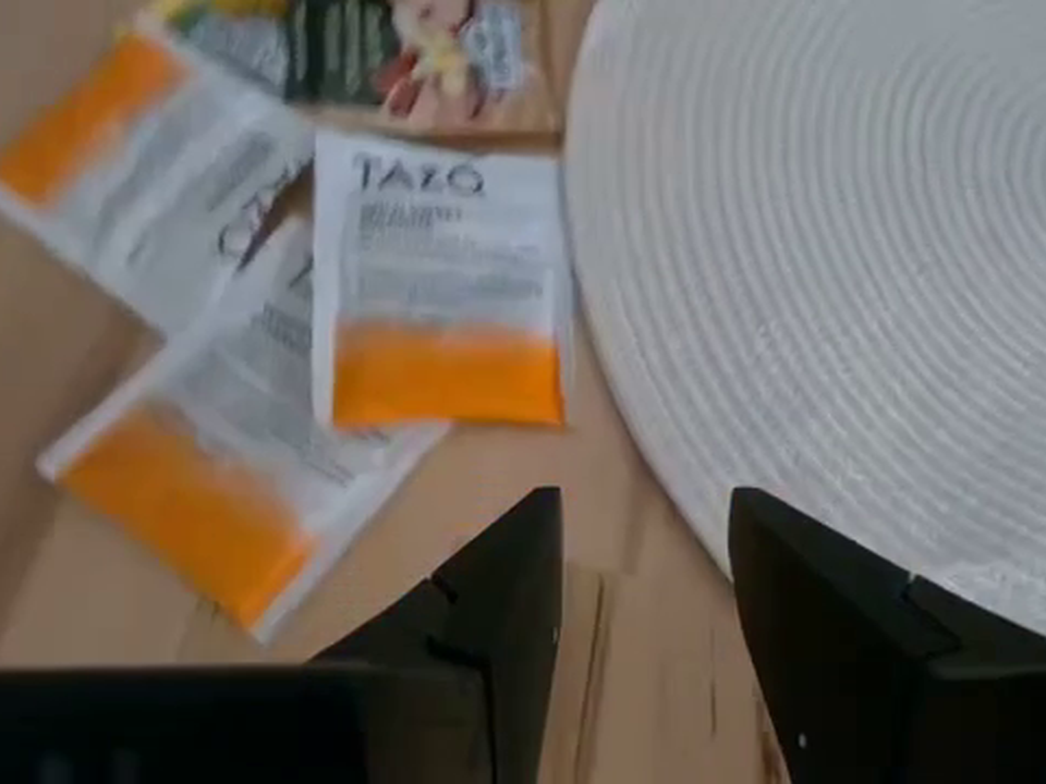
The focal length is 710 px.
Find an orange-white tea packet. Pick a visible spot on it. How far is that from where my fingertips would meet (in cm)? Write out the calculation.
Where the fingertips would meet: at (660, 514), depth ≈ 10.9 cm
Orange-white tea packet: at (149, 166), depth ≈ 18.2 cm
Forward = object depth - fingertip depth = 18.2 - 10.9 = 7.3 cm
Right of the fingertips ≈ -12.6 cm
Down from the fingertips ≈ -7.8 cm
Distance = sqrt(forward^2 + right^2 + down^2) = sqrt(7.3^2 + (-12.6)^2 + (-7.8)^2) = 16.5 cm
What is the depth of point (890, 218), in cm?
20.8
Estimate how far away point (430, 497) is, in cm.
16.5
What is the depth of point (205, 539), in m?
0.153
